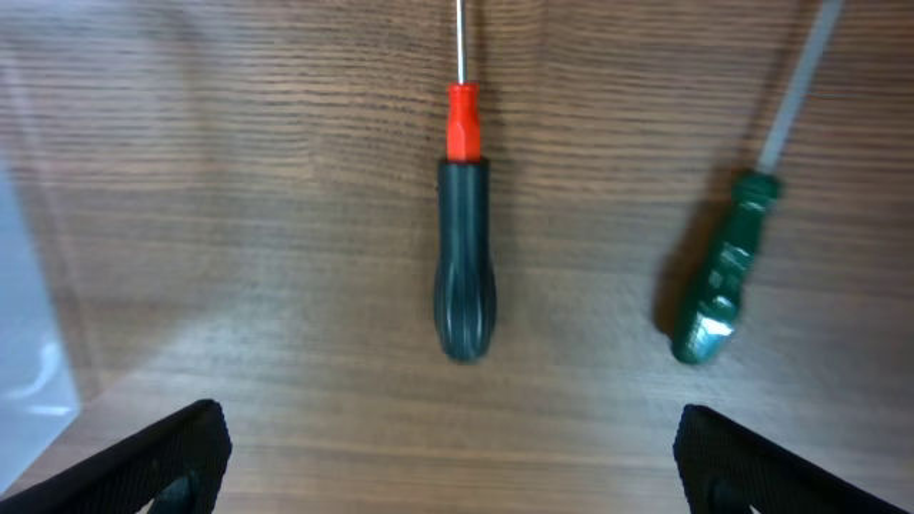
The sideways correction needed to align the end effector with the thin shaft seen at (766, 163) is 109 millimeters to the right.
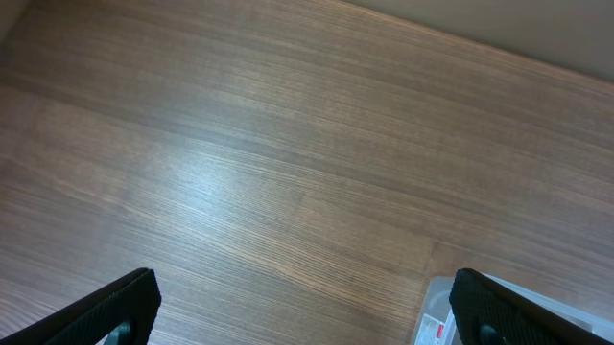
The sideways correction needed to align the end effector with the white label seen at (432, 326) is 139 millimeters to the right.
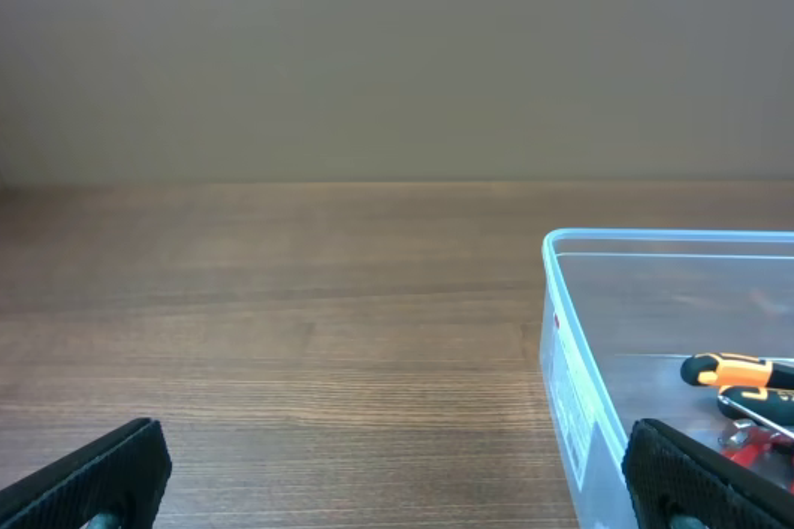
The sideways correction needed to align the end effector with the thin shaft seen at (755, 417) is 199 millimeters to the right.
